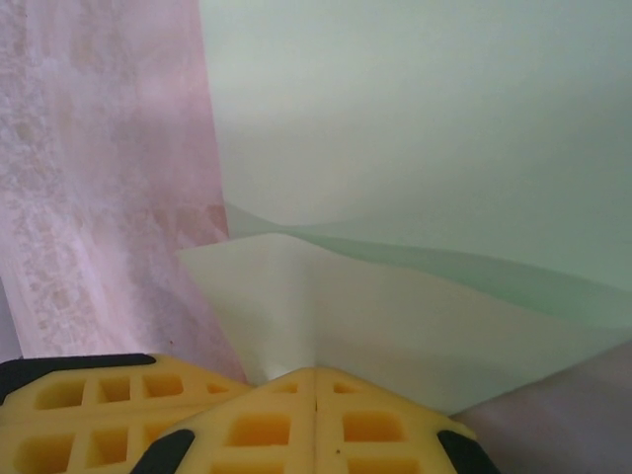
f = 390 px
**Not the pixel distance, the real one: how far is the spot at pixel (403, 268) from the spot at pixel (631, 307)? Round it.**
roughly 3 centimeters

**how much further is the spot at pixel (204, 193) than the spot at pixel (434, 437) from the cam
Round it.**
roughly 5 centimeters

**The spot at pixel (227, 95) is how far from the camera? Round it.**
roughly 10 centimeters

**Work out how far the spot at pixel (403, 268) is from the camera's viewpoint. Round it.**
roughly 7 centimeters

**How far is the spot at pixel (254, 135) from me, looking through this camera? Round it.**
roughly 9 centimeters

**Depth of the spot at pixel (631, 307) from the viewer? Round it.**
roughly 5 centimeters

